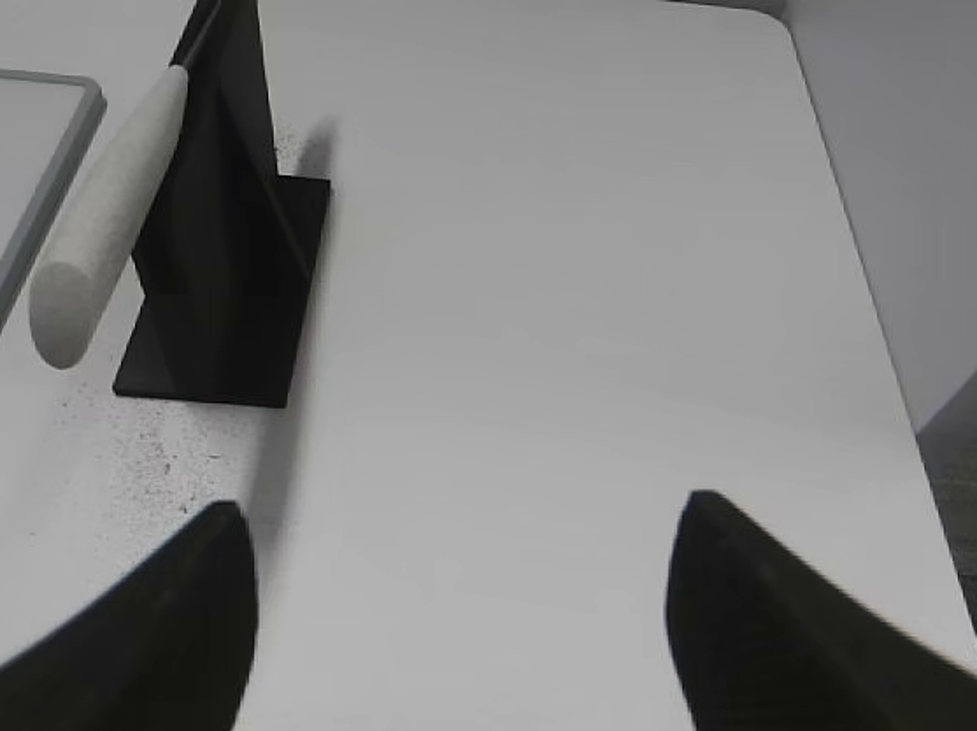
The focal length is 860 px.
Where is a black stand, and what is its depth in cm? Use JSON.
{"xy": [230, 241], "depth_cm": 39.0}
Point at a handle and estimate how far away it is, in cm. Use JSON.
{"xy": [90, 246], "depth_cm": 25.2}
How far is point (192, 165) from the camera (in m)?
0.33
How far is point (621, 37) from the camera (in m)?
0.60
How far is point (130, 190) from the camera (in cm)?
27.4
